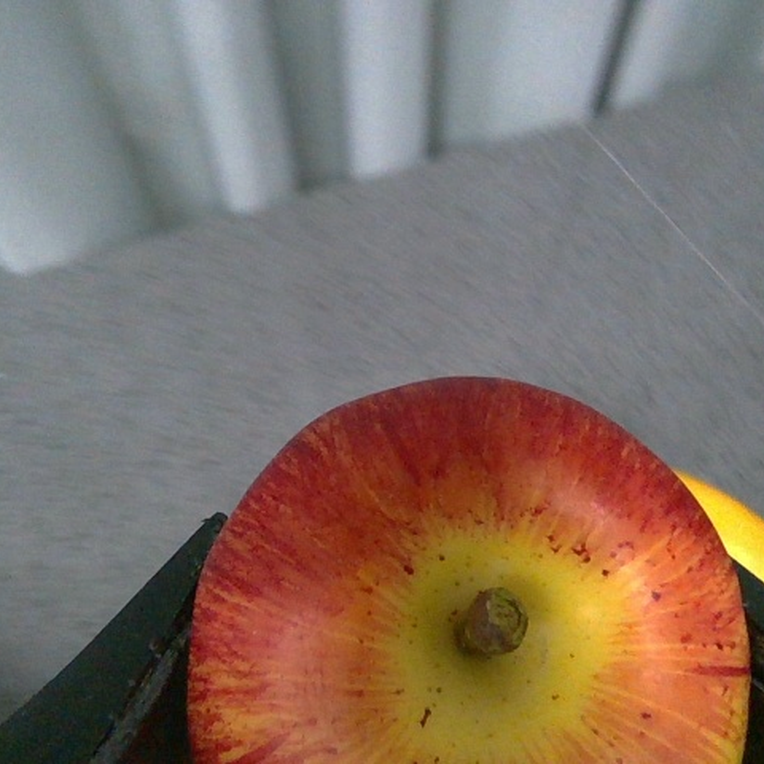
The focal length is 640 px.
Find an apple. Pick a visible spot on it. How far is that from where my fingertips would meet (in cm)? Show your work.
Where the fingertips would meet: at (428, 525), depth ≈ 10.2 cm
Apple: at (463, 573), depth ≈ 6.7 cm
Forward = object depth − fingertip depth = 6.7 − 10.2 = -3.5 cm
Right of the fingertips ≈ 0.1 cm
Down from the fingertips ≈ -0.2 cm
Distance = √(forward² + right² + down²) = √((-3.5)² + 0.1² + (-0.2)²) = 3.5 cm
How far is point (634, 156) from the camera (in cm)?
35.2
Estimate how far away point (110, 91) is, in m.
0.30
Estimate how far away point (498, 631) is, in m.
0.06
